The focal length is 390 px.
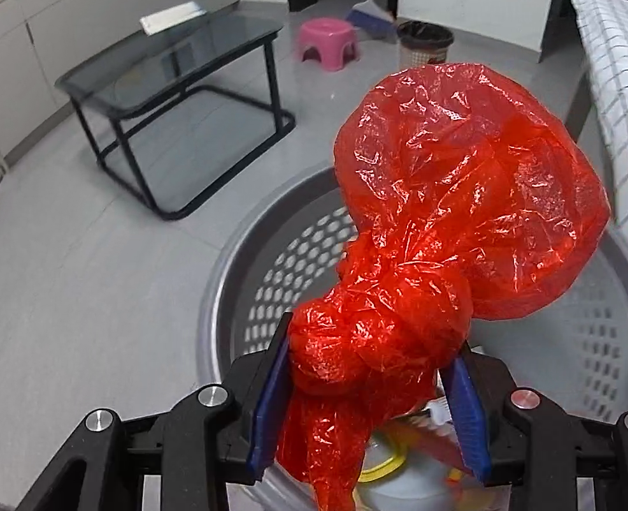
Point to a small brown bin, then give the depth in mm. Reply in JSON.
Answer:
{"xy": [423, 43], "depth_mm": 1417}

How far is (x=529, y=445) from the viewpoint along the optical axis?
2.39 inches

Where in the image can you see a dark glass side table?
[177, 52]

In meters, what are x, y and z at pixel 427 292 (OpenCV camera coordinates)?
(0.028, 0.009, 0.094)

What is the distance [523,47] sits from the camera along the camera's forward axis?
1835 mm

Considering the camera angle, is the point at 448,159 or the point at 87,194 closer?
the point at 448,159

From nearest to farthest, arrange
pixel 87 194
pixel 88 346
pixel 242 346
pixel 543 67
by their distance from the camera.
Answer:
pixel 242 346 < pixel 88 346 < pixel 87 194 < pixel 543 67

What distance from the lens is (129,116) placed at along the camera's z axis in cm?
91.2

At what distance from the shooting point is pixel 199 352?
0.19 meters

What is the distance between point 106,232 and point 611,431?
1.44 m

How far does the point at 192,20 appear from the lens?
1312 mm

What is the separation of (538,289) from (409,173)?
2.11 inches

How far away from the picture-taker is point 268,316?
264 millimetres

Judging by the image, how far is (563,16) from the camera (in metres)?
2.29

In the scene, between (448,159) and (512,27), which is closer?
(448,159)

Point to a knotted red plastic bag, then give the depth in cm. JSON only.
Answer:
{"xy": [458, 232], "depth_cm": 10.4}

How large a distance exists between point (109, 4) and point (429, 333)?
2.42m

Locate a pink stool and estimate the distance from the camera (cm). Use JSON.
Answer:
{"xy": [327, 37], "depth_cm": 166.0}

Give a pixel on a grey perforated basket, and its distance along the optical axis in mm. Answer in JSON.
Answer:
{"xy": [241, 270], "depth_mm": 226}

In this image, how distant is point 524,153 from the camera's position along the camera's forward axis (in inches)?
4.21

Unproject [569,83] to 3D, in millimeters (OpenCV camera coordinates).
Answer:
(1348, -914, 1620)

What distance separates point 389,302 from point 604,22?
0.69 m
